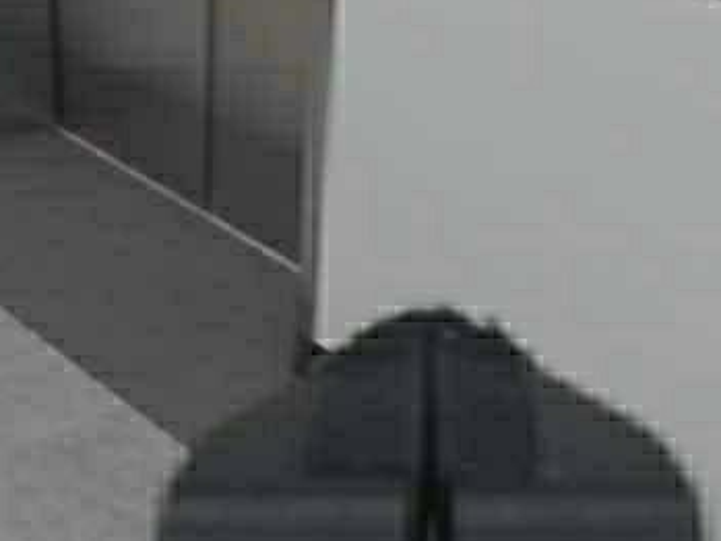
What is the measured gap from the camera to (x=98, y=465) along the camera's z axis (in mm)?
2076

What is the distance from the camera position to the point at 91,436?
2.137 m

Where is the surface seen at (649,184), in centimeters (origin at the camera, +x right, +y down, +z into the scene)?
(35.7, -10.6, 169.6)

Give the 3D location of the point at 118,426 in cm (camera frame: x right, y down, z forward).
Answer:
(-37.3, 24.2, 216.5)

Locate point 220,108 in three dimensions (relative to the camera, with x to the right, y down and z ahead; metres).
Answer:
(-0.272, -0.314, 2.712)

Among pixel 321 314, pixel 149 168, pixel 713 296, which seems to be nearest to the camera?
pixel 713 296

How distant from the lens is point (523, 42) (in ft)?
5.845

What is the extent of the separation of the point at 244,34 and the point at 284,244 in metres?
0.405

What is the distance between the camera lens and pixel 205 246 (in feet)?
8.879

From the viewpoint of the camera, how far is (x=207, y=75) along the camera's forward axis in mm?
2711

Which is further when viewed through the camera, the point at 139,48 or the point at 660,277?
the point at 139,48

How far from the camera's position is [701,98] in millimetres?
1611

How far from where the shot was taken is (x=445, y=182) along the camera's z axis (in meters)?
1.952

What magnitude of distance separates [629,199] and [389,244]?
0.456 m

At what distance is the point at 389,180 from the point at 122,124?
1.100 m

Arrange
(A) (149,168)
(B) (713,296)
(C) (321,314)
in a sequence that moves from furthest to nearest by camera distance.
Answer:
(A) (149,168), (C) (321,314), (B) (713,296)

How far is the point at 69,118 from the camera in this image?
311.6cm

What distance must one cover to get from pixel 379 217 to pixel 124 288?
664mm

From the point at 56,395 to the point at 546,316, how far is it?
823 millimetres

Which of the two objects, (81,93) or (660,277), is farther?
(81,93)

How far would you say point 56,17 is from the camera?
303.8 centimetres

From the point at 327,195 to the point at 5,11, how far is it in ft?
3.805

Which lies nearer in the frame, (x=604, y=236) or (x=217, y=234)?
(x=604, y=236)
